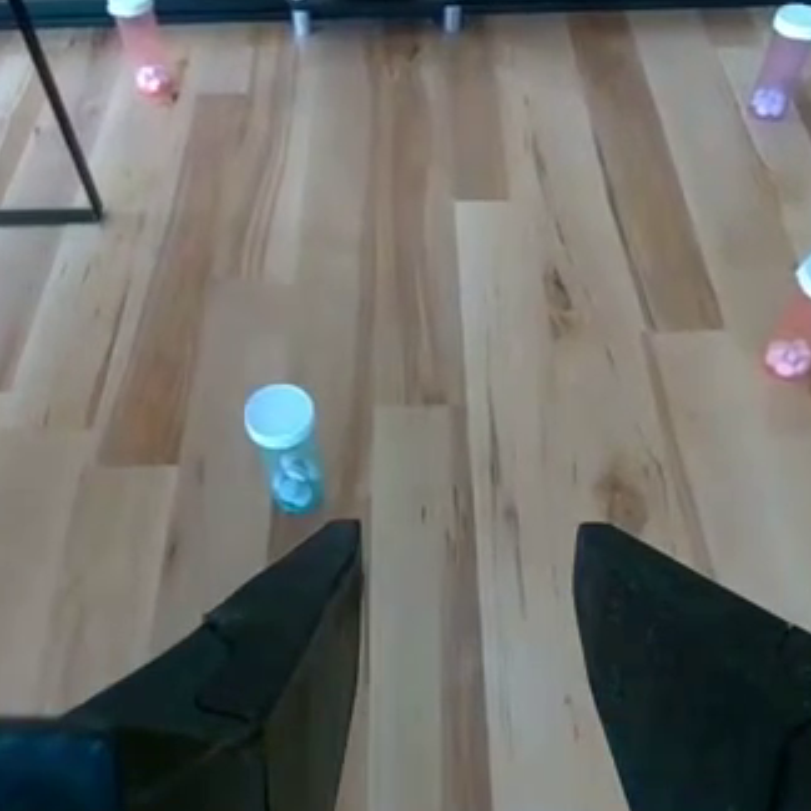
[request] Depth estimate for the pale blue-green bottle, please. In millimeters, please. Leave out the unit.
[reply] 304
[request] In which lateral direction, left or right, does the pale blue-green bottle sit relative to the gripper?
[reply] left
